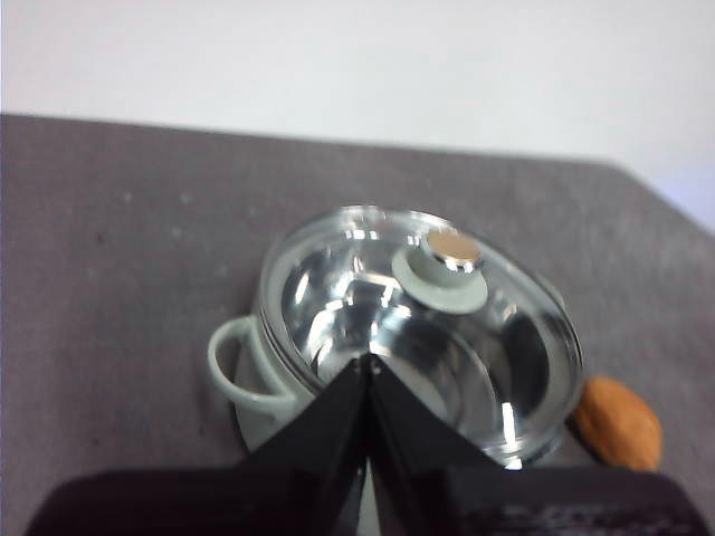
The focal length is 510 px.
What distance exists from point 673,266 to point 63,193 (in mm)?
887

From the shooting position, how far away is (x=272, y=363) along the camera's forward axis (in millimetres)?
311

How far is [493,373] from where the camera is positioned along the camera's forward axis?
0.445m

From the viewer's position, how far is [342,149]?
854 mm

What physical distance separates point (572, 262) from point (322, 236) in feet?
1.605

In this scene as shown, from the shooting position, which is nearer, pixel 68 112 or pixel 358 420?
pixel 358 420

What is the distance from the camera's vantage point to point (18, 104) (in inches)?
26.67

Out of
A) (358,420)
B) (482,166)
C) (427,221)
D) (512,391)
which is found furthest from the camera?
(482,166)

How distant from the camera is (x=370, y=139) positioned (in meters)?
0.911

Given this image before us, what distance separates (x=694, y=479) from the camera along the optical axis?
49.4cm

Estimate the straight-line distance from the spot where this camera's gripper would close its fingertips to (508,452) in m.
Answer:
0.201

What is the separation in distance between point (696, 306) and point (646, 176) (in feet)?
1.972

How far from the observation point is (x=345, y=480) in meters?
0.096

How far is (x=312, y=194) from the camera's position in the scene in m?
0.713

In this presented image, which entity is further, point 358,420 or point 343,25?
point 343,25

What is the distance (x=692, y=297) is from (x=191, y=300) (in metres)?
0.718

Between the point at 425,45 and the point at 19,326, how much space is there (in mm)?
691

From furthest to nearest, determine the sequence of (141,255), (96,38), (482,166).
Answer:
1. (482,166)
2. (96,38)
3. (141,255)

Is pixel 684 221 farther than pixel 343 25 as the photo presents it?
Yes

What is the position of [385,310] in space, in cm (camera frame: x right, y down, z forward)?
(1.8, 3.9, 47.3)

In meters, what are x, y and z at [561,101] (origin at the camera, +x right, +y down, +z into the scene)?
(0.385, -0.333, 1.007)

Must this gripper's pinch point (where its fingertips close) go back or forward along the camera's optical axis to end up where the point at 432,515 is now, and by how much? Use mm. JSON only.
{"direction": "back", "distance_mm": 71}

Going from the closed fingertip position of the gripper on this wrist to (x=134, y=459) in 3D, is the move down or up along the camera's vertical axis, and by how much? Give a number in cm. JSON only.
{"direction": "down", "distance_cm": 11.2}

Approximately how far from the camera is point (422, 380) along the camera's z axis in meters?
0.474

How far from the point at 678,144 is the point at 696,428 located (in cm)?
90.2

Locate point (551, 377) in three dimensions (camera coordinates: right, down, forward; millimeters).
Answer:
(133, 79, 367)

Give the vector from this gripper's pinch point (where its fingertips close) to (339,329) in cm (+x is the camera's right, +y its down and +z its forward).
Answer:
(-2.5, 2.9, 32.9)
